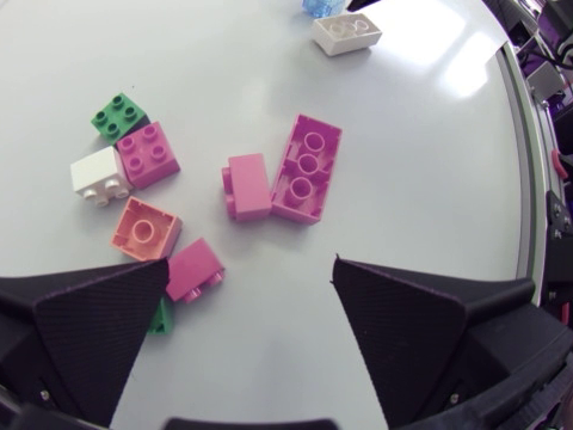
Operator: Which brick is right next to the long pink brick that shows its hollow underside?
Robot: a smaller pink brick
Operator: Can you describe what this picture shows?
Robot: Several toy building bricks in pink, white, green and other colours lie scattered on a shiny pale surface, with the dark fingers of a gripper in the foreground.
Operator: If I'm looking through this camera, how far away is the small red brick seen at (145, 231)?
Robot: 0.141 m.
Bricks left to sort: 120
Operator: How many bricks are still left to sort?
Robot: 120 bricks
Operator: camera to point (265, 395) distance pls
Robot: 0.148 m.
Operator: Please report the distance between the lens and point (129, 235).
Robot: 0.139 m.
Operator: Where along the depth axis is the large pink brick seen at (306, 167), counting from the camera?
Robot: 0.167 m.
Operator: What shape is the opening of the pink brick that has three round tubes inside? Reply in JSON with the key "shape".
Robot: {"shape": "rectangle"}
